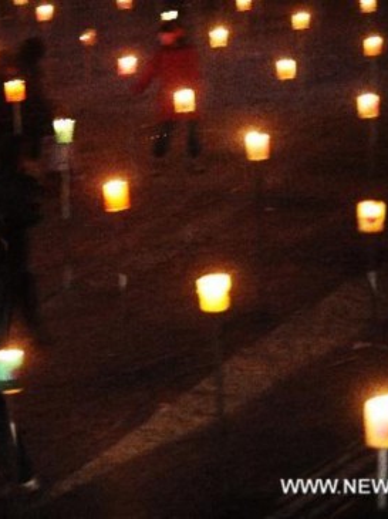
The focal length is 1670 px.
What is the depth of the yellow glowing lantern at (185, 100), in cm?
1471.9
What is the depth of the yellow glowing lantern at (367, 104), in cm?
1357.8
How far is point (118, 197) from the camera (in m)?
11.172
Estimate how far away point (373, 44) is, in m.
16.250
